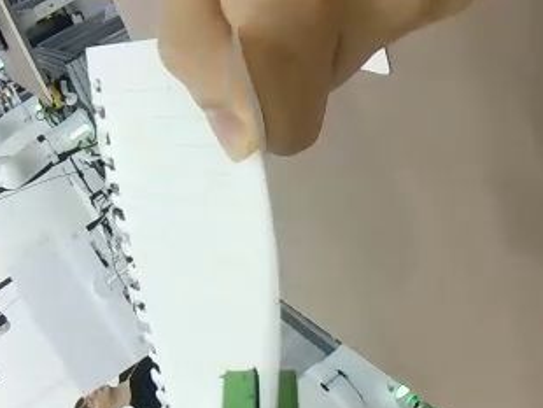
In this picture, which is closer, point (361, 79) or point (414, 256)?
point (361, 79)

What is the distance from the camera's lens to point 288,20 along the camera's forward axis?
149 millimetres

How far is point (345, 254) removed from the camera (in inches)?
23.36

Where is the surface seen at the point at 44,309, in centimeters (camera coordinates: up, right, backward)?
(-50.6, -114.1, -302.1)

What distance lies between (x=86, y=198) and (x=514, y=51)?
10.055ft

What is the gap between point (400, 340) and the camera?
1.929ft

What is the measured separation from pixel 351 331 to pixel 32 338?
2819 mm

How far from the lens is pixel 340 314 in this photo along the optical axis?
2.311 ft

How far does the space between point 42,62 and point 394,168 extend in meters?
2.409

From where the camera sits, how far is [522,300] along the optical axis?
365 millimetres

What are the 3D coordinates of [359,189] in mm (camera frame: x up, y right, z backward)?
(11, 69, -494)

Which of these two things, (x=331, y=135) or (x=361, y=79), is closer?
(x=361, y=79)

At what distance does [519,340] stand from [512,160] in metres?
0.144

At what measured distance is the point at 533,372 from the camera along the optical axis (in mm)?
394

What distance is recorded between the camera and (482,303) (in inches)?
16.22

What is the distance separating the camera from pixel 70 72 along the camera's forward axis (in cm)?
262.2

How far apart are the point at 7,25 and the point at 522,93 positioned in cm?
256.3

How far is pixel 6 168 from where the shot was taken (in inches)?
107.10

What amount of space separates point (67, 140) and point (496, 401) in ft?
8.706

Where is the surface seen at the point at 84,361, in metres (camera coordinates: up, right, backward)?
(-0.782, -0.956, -3.066)
